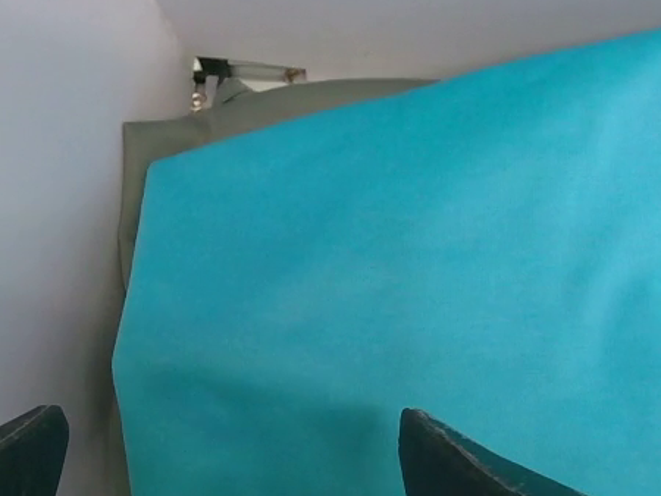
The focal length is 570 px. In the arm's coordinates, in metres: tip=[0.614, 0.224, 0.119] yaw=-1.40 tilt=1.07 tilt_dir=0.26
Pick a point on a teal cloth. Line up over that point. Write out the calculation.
Teal cloth: pixel (482, 248)
Going straight down, the gripper lands at: (258, 428)
Error right in the picture ≈ 0.077 m
Error up in the picture ≈ 0.058 m
Picture right, in the arm's axes = (cos(yaw), sin(yaw)) = (cos(-1.40), sin(-1.40)) = (0.170, -0.985)
Picture up, in the arm's axes = (-sin(yaw), cos(yaw)) = (0.985, 0.170)
Move = error right * picture right + error up * picture up = 0.077 * (0.170, -0.985) + 0.058 * (0.985, 0.170) = (0.070, -0.066) m
New position = tip + move = (0.614, 0.224) + (0.070, -0.066) = (0.684, 0.158) m
Distance to move = sqrt(0.070^2 + (-0.066)^2) = 0.096 m
Lined up to begin with (within 0.02 m)? 0.096 >= 0.02, so no
